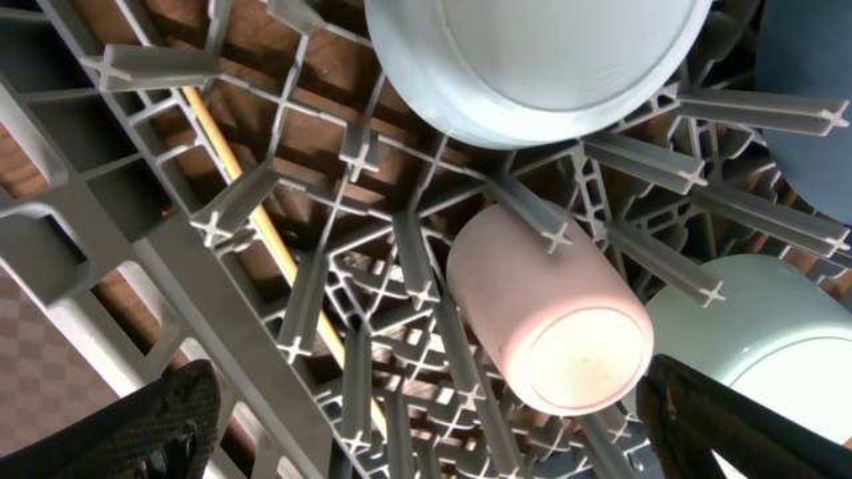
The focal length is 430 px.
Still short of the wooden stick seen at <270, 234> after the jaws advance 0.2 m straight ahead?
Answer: No.
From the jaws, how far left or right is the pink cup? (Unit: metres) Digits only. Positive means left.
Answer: -0.046
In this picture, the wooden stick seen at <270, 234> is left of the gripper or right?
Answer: left
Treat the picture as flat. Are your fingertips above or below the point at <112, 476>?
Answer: Above.
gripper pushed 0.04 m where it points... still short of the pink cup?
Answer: Yes.
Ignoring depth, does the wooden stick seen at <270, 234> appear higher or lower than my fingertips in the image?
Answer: Higher.
